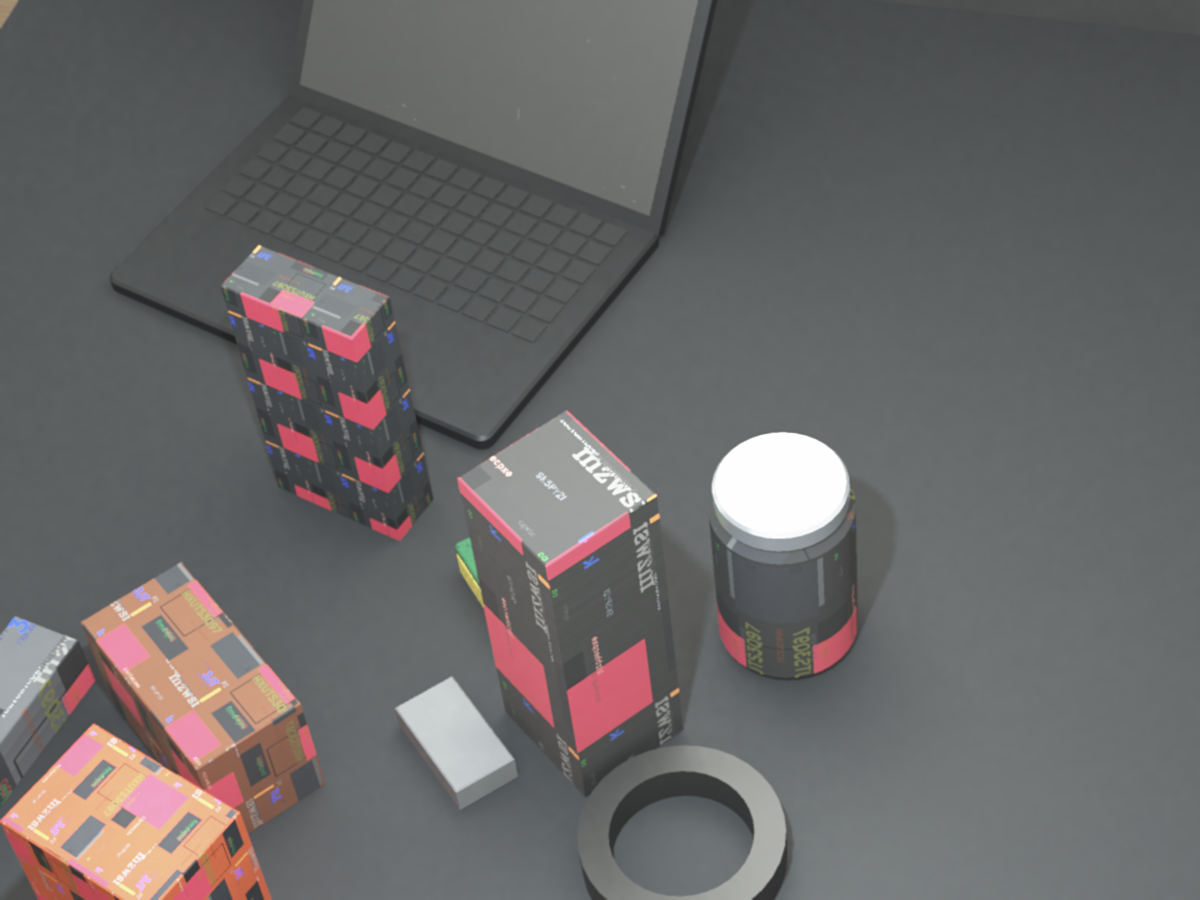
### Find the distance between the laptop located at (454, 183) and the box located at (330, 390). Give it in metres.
about 0.30 metres

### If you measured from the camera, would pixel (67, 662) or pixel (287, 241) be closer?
pixel (67, 662)

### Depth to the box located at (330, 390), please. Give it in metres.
about 1.40 metres

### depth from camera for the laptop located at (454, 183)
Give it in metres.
about 1.66 metres

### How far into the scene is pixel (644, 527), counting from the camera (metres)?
about 1.24 metres

